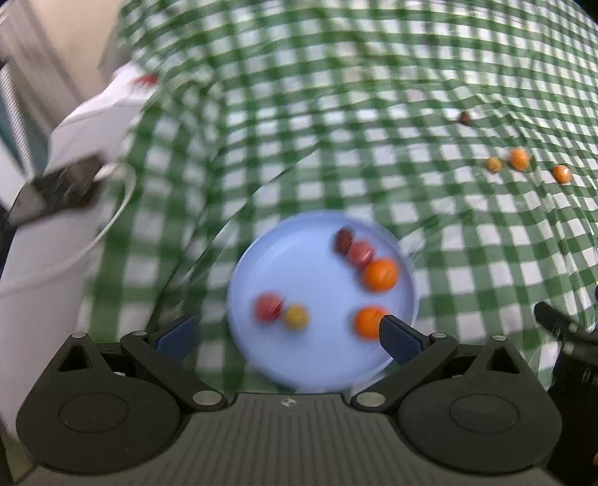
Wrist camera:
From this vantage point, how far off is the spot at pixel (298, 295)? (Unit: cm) Its depth is about 30.3 cm.
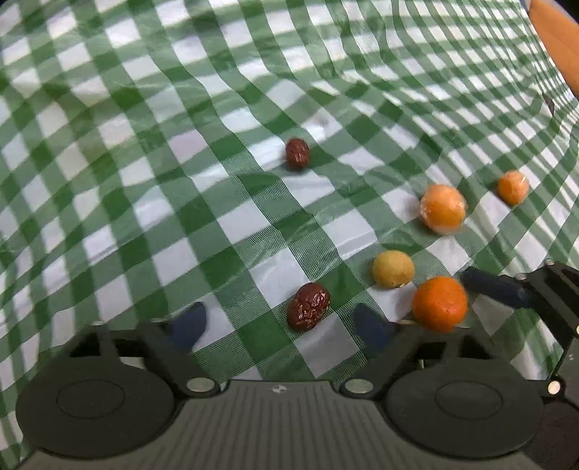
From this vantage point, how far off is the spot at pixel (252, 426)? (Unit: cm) Its depth is about 4.6 cm.
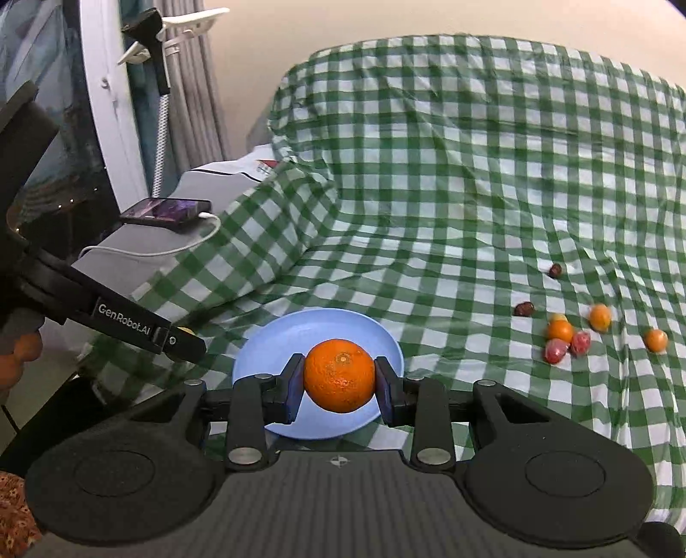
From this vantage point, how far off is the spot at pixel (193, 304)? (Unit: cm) Its depth is about 37.4 cm.
